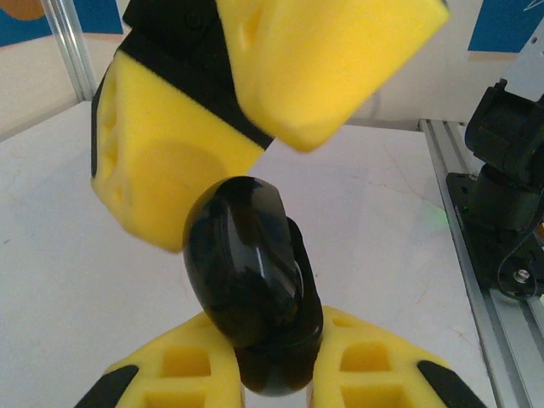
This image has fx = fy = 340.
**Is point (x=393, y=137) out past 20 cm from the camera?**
Yes.

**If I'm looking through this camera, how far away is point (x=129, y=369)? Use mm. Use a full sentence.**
From the lens, point (x=129, y=369) is about 62 mm away.

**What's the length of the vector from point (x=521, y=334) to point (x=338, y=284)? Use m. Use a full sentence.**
In the real scene, point (x=521, y=334) and point (x=338, y=284) are separated by 0.153 m, point to point.

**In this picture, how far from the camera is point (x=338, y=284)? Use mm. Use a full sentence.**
Point (x=338, y=284) appears at a camera distance of 316 mm.

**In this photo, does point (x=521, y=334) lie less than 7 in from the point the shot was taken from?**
No.

